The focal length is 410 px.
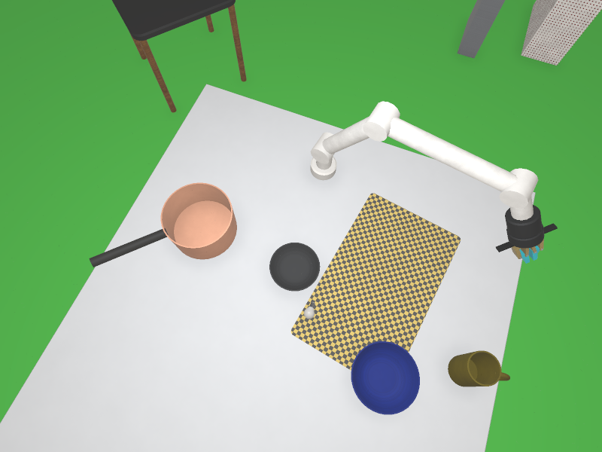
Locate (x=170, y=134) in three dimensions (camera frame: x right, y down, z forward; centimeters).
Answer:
(-61.5, -43.1, 190.9)

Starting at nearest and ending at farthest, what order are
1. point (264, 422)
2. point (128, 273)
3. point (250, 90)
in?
point (264, 422), point (128, 273), point (250, 90)

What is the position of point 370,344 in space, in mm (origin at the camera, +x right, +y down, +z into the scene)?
(155, 264, 903)

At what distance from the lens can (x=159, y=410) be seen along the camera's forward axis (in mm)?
889

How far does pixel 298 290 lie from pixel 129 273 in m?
0.422

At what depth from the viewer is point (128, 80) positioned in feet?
6.647

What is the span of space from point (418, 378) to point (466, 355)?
0.373 ft

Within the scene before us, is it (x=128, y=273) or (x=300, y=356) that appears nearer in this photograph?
(x=300, y=356)

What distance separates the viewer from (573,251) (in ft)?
5.591

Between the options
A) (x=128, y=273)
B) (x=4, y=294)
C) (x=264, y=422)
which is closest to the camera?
(x=264, y=422)

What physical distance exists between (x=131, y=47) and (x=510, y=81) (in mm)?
1952

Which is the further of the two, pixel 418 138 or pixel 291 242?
pixel 291 242

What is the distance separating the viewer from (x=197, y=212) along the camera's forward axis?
106.4 centimetres

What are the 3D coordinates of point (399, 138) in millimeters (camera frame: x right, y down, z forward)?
(196, -174, 810)

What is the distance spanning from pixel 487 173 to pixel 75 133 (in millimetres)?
1840

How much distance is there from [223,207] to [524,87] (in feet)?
5.772

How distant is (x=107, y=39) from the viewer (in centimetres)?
212.8

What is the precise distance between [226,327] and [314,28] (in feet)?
5.877

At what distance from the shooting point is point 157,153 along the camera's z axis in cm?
187.0

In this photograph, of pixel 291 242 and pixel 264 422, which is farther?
pixel 291 242

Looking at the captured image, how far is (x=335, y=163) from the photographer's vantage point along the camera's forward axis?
1.088 m

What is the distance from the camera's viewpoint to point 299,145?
3.772ft

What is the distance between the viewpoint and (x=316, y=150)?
0.995 meters
